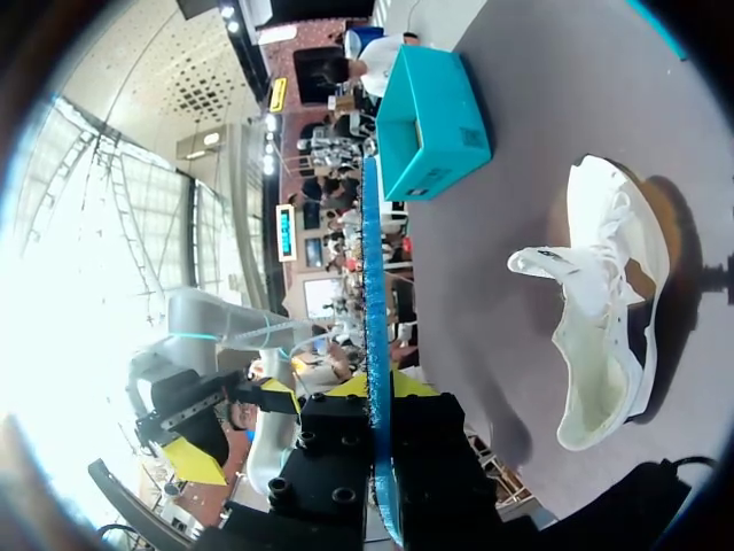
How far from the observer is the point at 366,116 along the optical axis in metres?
3.184

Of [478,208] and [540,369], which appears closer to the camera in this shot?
[540,369]

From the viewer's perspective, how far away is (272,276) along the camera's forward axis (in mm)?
6809

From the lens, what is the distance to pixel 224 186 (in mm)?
5355

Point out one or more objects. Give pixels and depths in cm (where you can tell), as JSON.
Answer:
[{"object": "insole", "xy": [377, 311], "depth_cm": 8.0}, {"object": "shoe", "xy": [608, 311]}]

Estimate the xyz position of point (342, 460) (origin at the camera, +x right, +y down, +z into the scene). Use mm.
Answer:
(-12, 54, 58)

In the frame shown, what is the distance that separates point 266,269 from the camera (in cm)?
674.6

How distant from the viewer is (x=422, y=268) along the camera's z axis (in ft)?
2.843

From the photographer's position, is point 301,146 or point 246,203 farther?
point 246,203

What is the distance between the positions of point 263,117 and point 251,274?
4.623m

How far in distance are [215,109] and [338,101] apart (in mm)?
3715

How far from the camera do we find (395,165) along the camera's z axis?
706 mm

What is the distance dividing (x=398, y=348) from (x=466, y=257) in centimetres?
248.3

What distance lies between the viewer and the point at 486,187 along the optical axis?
41.7 cm

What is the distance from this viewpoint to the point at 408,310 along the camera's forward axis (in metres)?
2.673

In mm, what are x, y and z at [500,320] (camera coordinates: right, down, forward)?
(230, 75, 431)

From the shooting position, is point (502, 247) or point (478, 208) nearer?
point (502, 247)

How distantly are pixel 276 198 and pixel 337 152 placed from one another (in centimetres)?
284.2
